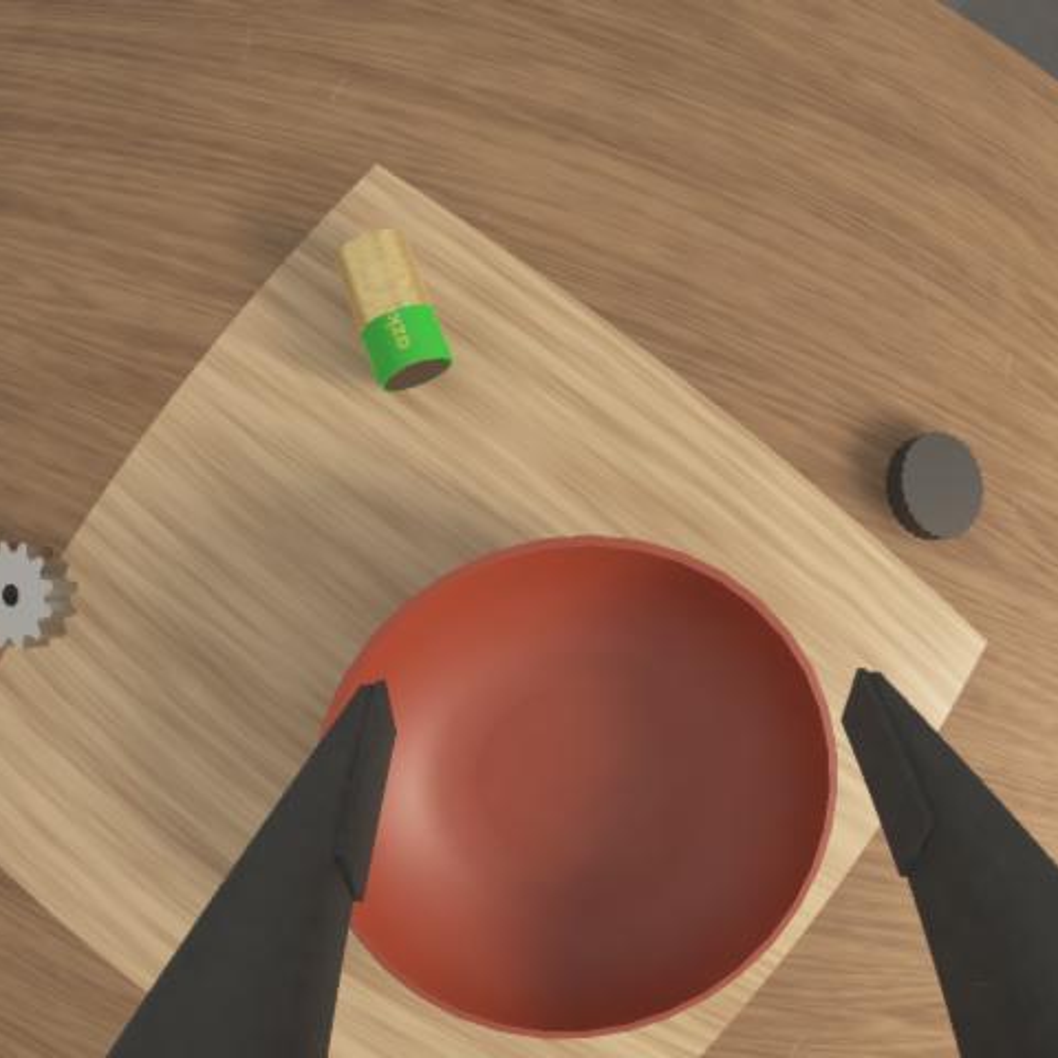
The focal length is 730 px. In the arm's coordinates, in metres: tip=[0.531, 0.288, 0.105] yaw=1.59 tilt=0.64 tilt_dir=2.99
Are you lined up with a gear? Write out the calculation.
Gear: pixel (36, 602)
Going straight down, the gripper lands at: (550, 653)
Offset right in the picture ≈ -0.178 m
Offset up in the picture ≈ 0.016 m
Picture right, in the arm's axes = (cos(yaw), sin(yaw)) = (cos(1.59), sin(1.59)) = (-0.019, 1.000)
Picture up, in the arm's axes = (-sin(yaw), cos(yaw)) = (-1.000, -0.019)
Move = offset right × picture right + offset up × picture up = -0.178 × (-0.019, 1.000) + 0.016 × (-1.000, -0.019) = (-0.013, -0.178) m
Target = tip + move = (0.531, 0.288) + (-0.013, -0.178) = (0.518, 0.110) m
Length of the move = √((-0.013)² + (-0.178)²) = 0.178 m
Lined up (within 0.02 m)? 0.178 ≥ 0.02, so no
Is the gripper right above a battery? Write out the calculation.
Battery: pixel (393, 311)
Going straight down, the gripper lands at: (550, 653)
Offset right in the picture ≈ -0.052 m
Offset up in the picture ≈ 0.109 m
Picture right, in the arm's axes = (cos(yaw), sin(yaw)) = (cos(1.59), sin(1.59)) = (-0.019, 1.000)
Picture up, in the arm's axes = (-sin(yaw), cos(yaw)) = (-1.000, -0.019)
Move = offset right × picture right + offset up × picture up = -0.052 × (-0.019, 1.000) + 0.109 × (-1.000, -0.019) = (-0.108, -0.054) m
Target = tip + move = (0.531, 0.288) + (-0.108, -0.054) = (0.423, 0.234) m
Length of the move = √((-0.108)² + (-0.054)²) = 0.121 m
Lined up (within 0.02 m)? 0.121 ≥ 0.02, so no
